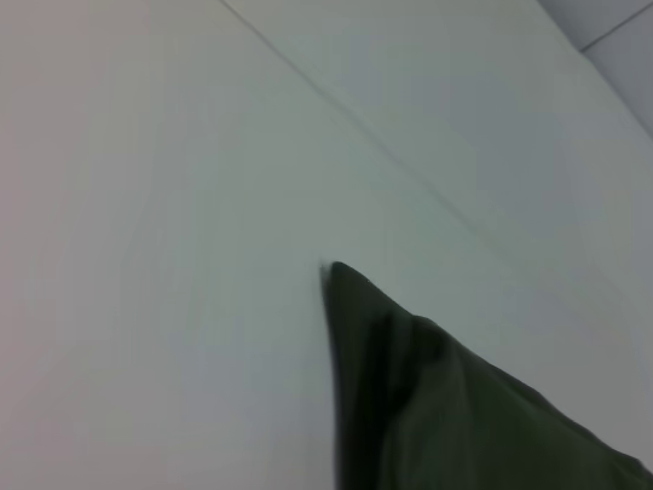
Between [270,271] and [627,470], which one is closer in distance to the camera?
[270,271]

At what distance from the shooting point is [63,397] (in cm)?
17.6

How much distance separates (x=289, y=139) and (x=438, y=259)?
10.3 cm

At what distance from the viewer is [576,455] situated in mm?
370

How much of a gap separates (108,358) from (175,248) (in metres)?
0.049

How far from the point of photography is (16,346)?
0.174 m

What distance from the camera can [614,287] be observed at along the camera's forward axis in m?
0.581

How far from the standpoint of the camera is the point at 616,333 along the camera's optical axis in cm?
52.6

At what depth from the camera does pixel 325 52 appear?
388 millimetres

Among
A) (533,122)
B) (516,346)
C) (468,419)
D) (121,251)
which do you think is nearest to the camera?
(121,251)

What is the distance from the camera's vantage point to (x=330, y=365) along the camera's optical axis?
0.260 m

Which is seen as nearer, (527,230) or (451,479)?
(451,479)

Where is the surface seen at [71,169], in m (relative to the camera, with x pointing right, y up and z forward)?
(-0.074, 0.022, 0.214)

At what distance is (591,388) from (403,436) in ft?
0.739

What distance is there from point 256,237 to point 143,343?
0.243 ft

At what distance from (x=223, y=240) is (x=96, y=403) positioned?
0.268 ft

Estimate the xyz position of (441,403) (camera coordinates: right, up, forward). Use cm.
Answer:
(4.5, -6.1, 28.6)

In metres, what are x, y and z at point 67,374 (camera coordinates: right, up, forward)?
(-0.063, -0.032, 0.180)

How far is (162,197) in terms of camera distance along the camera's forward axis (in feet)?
0.777

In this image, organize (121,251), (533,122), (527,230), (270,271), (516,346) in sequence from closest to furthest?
(121,251) < (270,271) < (516,346) < (527,230) < (533,122)

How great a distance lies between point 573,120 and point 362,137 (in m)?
0.463

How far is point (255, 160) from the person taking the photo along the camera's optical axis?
0.288 meters

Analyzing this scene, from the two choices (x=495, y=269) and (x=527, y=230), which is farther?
(x=527, y=230)
